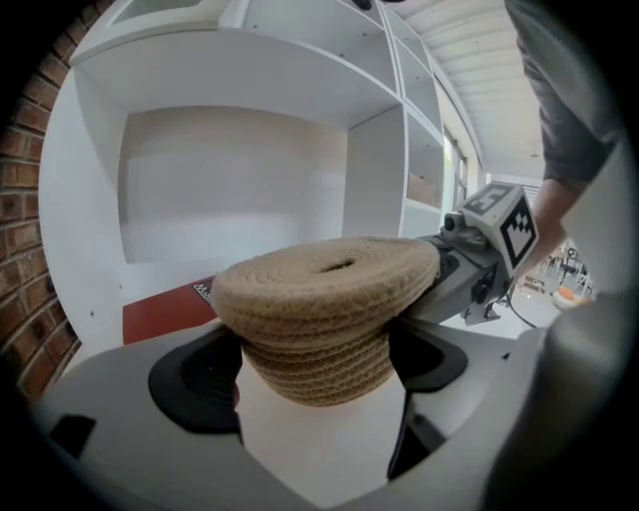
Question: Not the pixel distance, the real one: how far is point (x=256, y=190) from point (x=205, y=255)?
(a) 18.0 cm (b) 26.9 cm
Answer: (b) 26.9 cm

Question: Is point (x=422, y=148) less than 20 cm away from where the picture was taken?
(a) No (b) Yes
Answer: (a) No

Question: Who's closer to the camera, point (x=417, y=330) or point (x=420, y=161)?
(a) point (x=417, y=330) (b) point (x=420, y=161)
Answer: (a) point (x=417, y=330)

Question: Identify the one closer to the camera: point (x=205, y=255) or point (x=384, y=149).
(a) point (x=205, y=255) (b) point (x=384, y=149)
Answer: (b) point (x=384, y=149)

